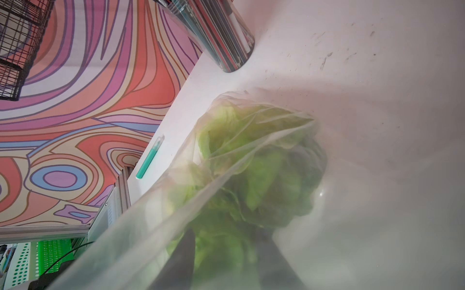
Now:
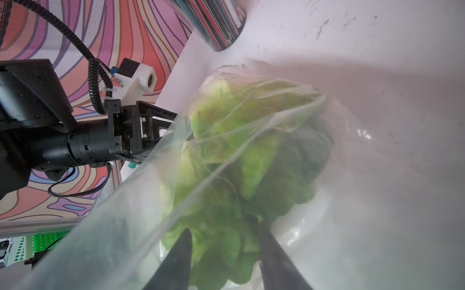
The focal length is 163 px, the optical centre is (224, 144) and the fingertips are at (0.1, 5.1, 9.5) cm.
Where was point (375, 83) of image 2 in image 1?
[374, 113]
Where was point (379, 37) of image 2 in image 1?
[378, 72]
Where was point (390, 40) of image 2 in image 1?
[388, 76]
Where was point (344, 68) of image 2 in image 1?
[347, 97]
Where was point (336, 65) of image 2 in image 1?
[339, 94]
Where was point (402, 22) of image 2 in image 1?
[398, 61]
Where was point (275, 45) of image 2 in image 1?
[282, 71]
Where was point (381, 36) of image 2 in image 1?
[379, 72]
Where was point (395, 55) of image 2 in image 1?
[392, 90]
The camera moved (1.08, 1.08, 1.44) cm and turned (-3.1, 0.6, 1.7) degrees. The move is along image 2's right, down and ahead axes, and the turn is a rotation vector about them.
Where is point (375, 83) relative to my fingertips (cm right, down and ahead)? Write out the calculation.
Same point in image 1: (374, 113)
Lens distortion: small, but non-square pixels can throw off triangulation
Depth ~ 15.3 cm
Right of the camera ~ 14.2 cm
Down from the camera ~ -5.4 cm
Offset = (right, down, depth) - fingertips = (14.2, -5.4, 15.3) - (0.1, 5.1, 9.5) = (14.1, -10.5, 5.8) cm
Is that point where the fingertips would close? no
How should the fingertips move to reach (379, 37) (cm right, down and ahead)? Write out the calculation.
Same point in image 1: (378, 72)
Lens distortion: small, but non-square pixels can throw off triangulation
Depth ~ 15.9 cm
Right of the camera ~ 15.2 cm
Down from the camera ~ -9.8 cm
Offset = (right, down, depth) - fingertips = (15.2, -9.8, 15.9) - (0.1, 5.1, 9.5) = (15.1, -14.9, 6.4) cm
Is that point where the fingertips would close? no
